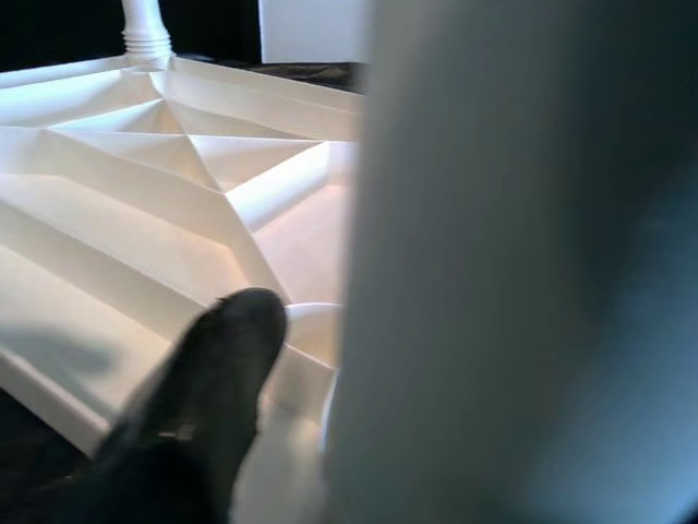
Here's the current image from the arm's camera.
> Estimate the distance between the camera and the point at x=160, y=51.
The depth is 443 mm.
> what is distance between the point at x=160, y=51 and the point at x=221, y=162
Around 269 mm.
> Is the point at x=128, y=86 farther from the camera than the point at x=221, y=162, or is it the other way around?
It would be the point at x=128, y=86.
> Compute the norm of the vector from the point at x=230, y=170 to the point at x=55, y=188.
About 96 mm apart.
> Report the depth value at the point at x=230, y=170.
Around 254 mm.
> Which one is more distant from the lens: the point at x=133, y=112 or the point at x=39, y=131?
Farther: the point at x=133, y=112
> At what distance from the camera does the point at x=55, y=188 appear?
It's roughly 242 mm from the lens.
